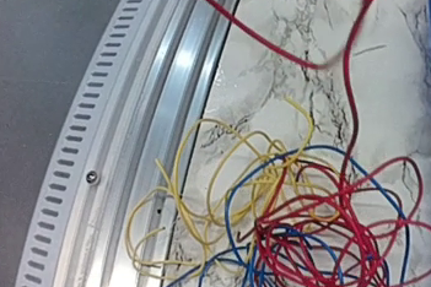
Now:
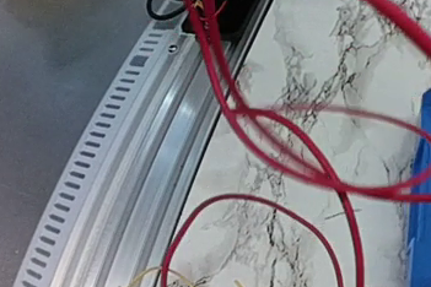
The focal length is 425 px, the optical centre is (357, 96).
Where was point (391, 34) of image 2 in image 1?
out of view
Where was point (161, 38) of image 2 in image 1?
out of view
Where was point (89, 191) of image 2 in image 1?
[122, 65]
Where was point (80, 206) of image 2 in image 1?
[114, 80]
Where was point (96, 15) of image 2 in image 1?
out of view
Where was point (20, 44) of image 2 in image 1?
out of view
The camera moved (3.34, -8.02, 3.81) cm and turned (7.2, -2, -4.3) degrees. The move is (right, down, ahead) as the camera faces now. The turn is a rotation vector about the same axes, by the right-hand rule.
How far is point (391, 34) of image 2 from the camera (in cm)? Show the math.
Same point in image 1: out of view, so can't triangulate
Estimated depth ≈ 43.3 cm
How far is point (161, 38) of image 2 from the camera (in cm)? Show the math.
Same point in image 1: out of view, so can't triangulate
Estimated depth ≈ 41.9 cm
